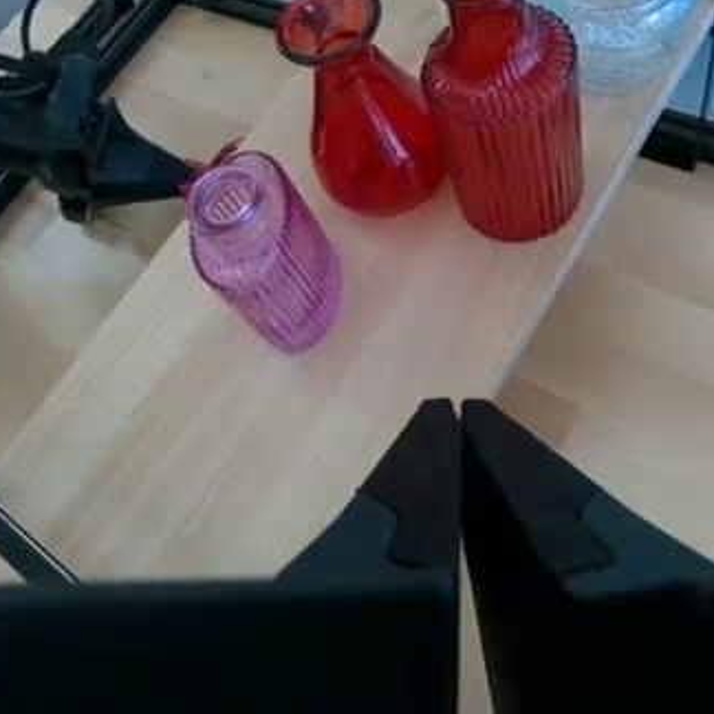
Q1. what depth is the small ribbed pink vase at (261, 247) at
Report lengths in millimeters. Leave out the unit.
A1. 284

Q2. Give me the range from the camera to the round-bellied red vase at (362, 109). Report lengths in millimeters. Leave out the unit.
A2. 295

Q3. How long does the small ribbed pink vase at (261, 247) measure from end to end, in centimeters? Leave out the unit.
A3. 9.0

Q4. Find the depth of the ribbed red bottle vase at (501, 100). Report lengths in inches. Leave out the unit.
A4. 9.8

